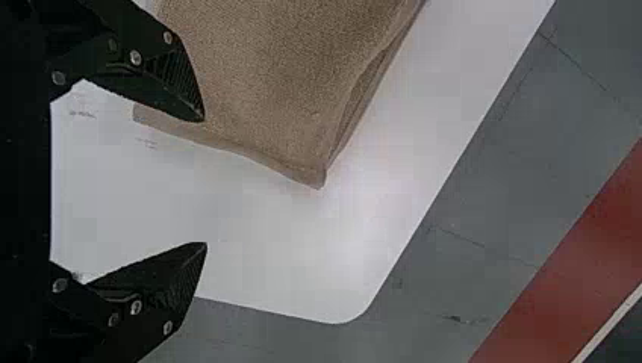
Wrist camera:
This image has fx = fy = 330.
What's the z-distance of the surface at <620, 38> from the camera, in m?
The camera sees the surface at <620, 38> at a depth of 1.28m.
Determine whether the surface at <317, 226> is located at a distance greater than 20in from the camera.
No
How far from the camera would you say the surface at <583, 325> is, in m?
The depth of the surface at <583, 325> is 2.01m.
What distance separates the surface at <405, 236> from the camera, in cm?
The distance between the lens and the surface at <405, 236> is 35cm.
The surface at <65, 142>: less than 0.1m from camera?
No
